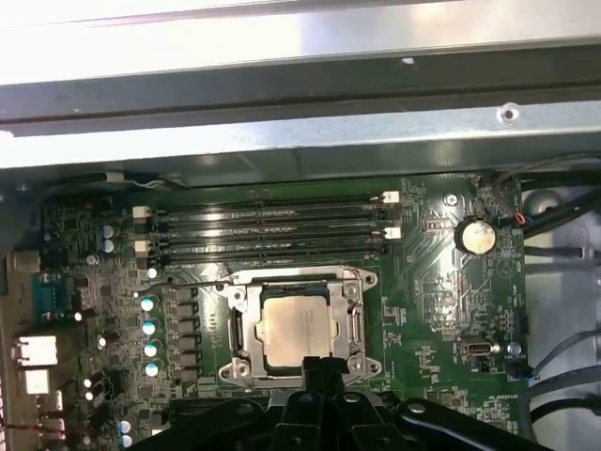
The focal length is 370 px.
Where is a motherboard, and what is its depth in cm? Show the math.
Position in the image: (182, 301)
Edges: (31, 323), (523, 301)
Size in the image = √((523 - 31)² + (323 - 301)²) = 492 px
Actual size ≈ 31.2 cm
Depth = focal length × actual size / size in the image = 370 × 31.2 / 492 = 23.5 cm
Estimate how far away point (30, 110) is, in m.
0.086
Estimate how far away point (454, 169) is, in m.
0.221
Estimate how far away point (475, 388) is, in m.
0.237
